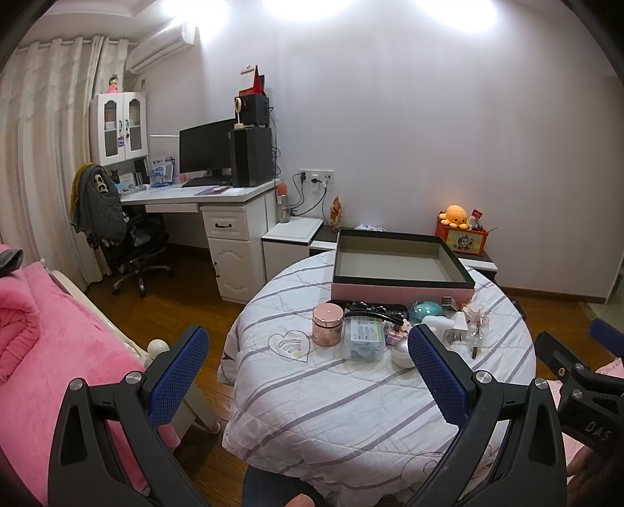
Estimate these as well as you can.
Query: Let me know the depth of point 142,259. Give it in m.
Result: 1.64 m
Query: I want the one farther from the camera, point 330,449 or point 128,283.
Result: point 128,283
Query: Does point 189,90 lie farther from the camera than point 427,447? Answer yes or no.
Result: yes
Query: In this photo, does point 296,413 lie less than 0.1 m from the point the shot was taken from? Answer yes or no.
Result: no
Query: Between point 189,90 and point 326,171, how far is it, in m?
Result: 1.42 m
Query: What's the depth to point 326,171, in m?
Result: 1.56 m
